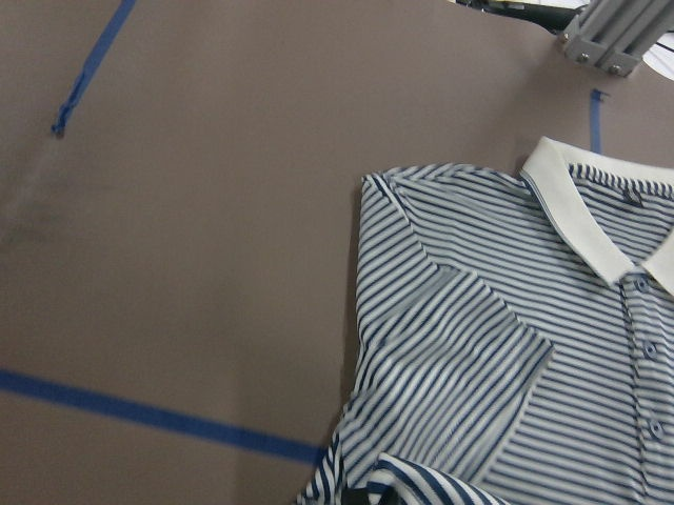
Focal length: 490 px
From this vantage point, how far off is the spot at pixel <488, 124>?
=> approximately 16.0 inches
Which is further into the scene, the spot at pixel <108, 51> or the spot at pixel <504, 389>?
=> the spot at pixel <108, 51>
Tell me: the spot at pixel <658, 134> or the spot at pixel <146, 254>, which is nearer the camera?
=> the spot at pixel <146, 254>
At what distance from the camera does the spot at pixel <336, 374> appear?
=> approximately 11.6 inches
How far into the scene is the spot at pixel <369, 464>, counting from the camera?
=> approximately 10.7 inches
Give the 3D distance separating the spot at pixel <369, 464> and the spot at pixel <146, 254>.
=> approximately 7.1 inches
